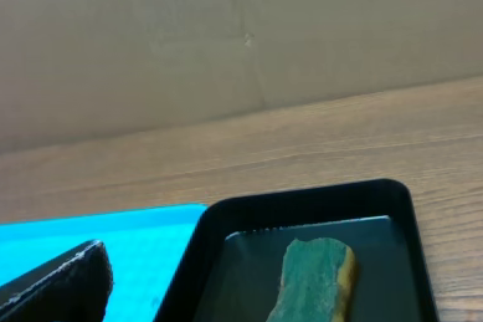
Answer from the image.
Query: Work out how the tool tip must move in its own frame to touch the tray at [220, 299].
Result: 66 mm left; 197 mm down; 160 mm forward
